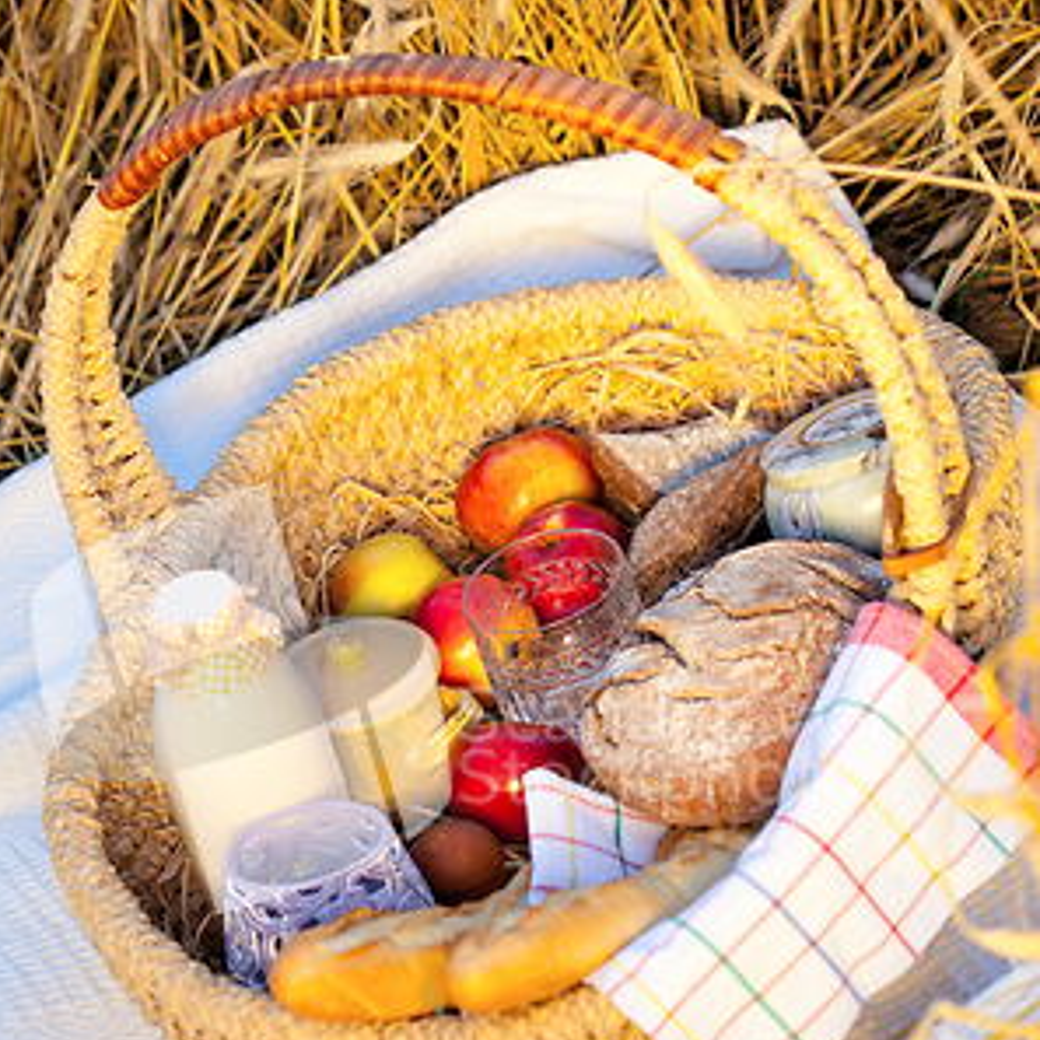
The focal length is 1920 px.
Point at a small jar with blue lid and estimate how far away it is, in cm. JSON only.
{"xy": [831, 474], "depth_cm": 105.8}
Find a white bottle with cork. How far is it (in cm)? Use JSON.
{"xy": [229, 719], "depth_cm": 101.9}
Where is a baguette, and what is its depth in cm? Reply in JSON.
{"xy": [579, 929], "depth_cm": 85.9}
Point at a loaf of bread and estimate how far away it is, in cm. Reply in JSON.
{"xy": [726, 681], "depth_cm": 96.4}
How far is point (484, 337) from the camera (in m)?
1.263
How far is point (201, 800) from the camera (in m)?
1.024
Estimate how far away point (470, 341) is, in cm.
126.3
